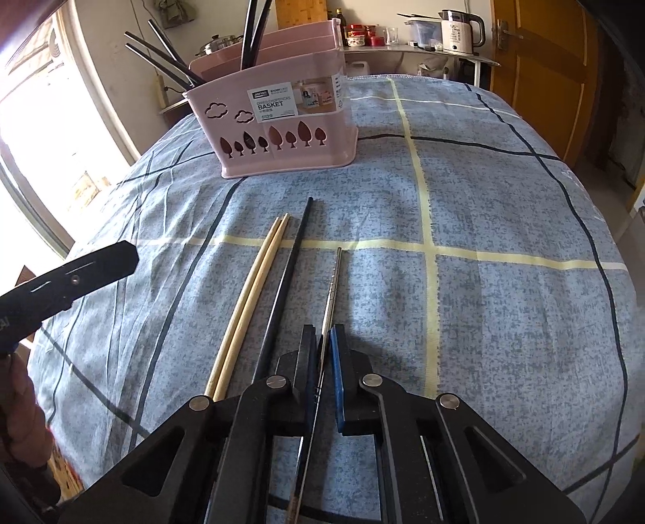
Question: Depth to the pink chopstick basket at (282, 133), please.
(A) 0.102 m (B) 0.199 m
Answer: B

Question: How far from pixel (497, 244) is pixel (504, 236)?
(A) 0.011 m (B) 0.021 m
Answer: A

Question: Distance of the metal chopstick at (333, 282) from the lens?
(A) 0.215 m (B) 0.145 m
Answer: B

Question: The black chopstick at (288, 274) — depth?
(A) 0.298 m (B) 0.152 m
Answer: B

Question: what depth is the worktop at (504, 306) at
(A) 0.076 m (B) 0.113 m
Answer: B

